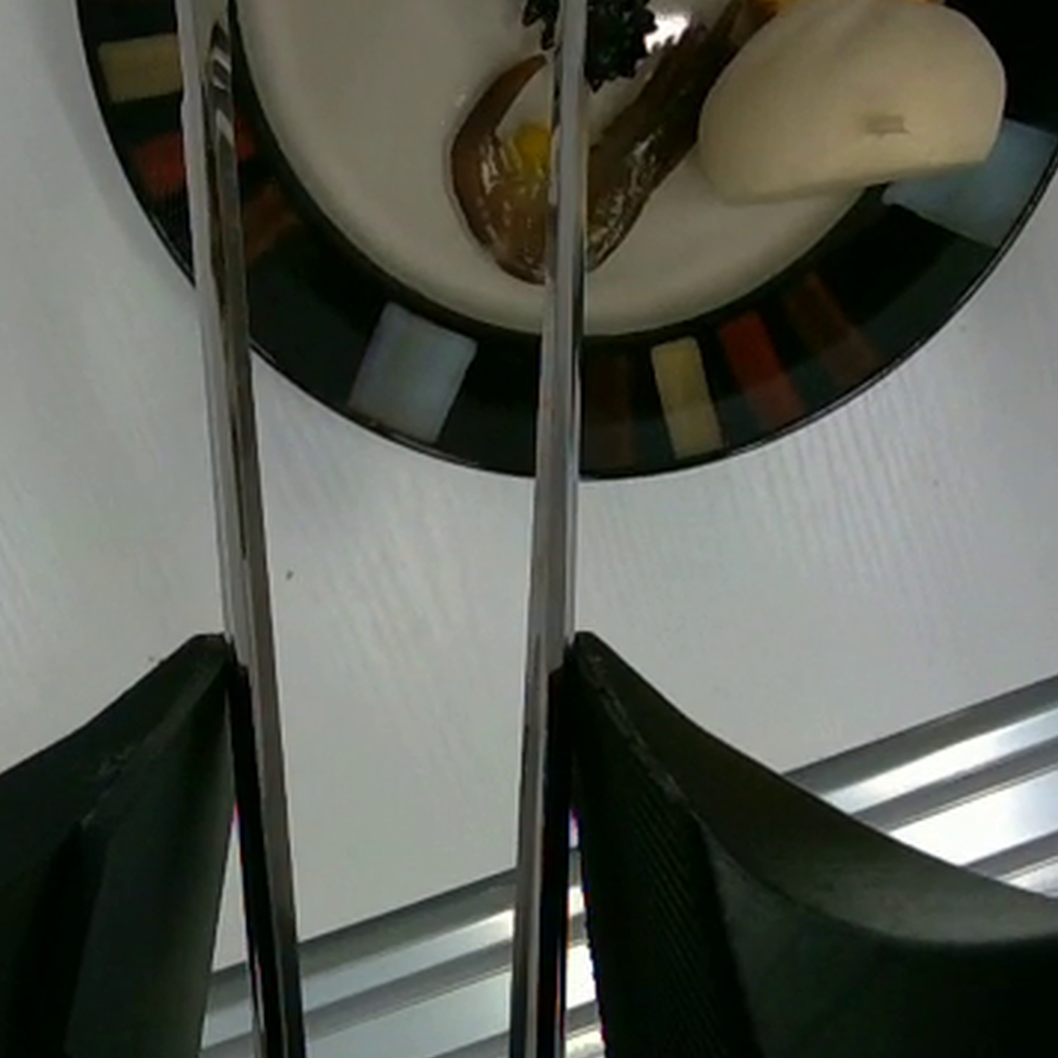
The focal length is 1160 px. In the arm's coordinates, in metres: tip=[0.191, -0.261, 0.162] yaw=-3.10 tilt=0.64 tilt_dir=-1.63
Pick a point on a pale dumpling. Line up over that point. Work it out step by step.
Pale dumpling: at (860, 90)
Where the gripper would land: (353, 453)
Gap right in the picture: about 0.093 m
Gap up in the picture: about 0.080 m
Picture right, in the arm's axes = (cos(yaw), sin(yaw)) = (cos(-3.10), sin(-3.10)) = (-0.999, -0.042)
Picture up, in the arm's axes = (-sin(yaw), cos(yaw)) = (0.042, -0.999)
Move = gap right * picture right + gap up * picture up = 0.093 * (-0.999, -0.042) + 0.080 * (0.042, -0.999) = (-0.090, -0.084) m
Goal = tip + move = (0.191, -0.261) + (-0.090, -0.084) = (0.101, -0.345) m
Length of the move = sqrt((-0.090)^2 + (-0.084)^2) = 0.123 m
Lined up already (within 0.02 m)? 0.123 >= 0.02, so no
